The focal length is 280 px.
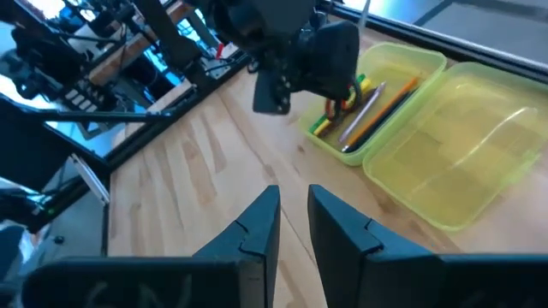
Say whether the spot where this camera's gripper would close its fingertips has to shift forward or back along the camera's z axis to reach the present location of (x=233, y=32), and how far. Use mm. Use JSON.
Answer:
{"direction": "forward", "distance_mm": 200}

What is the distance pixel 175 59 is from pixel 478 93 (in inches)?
23.25

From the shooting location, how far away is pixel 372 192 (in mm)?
378

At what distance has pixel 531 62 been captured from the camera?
1.179ft

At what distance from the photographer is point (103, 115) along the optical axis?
0.68 m

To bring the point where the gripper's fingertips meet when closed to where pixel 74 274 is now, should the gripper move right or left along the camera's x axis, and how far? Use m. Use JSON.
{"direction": "left", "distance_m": 0.034}

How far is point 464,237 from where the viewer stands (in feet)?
0.97

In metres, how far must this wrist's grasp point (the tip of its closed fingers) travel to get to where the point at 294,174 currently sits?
0.35

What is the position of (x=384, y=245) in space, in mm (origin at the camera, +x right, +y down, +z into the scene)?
(25, 21, 63)

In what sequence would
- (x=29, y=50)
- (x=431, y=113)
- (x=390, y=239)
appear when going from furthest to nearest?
(x=29, y=50) > (x=431, y=113) > (x=390, y=239)

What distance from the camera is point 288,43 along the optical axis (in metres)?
0.33

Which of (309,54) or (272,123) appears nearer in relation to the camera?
(309,54)

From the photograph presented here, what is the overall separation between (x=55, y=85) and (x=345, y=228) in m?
2.03

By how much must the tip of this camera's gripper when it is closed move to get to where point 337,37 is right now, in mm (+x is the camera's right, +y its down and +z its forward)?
(58, -140, 183)

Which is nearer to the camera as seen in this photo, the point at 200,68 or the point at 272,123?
the point at 272,123

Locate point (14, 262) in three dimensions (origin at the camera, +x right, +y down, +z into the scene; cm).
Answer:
(-176.9, 75.6, 190.3)

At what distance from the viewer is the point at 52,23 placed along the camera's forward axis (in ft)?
5.17

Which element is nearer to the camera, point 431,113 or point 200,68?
point 431,113

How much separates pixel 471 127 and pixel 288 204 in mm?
269

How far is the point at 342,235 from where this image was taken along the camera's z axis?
0.07m

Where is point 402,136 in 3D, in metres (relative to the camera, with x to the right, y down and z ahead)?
(0.184, -0.023, 0.393)

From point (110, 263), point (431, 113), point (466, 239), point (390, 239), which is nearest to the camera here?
point (110, 263)

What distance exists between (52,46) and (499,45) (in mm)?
2391

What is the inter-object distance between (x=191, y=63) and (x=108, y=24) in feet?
4.33

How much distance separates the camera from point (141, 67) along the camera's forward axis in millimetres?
1844

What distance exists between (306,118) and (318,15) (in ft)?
0.96

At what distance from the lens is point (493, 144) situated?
0.34 metres
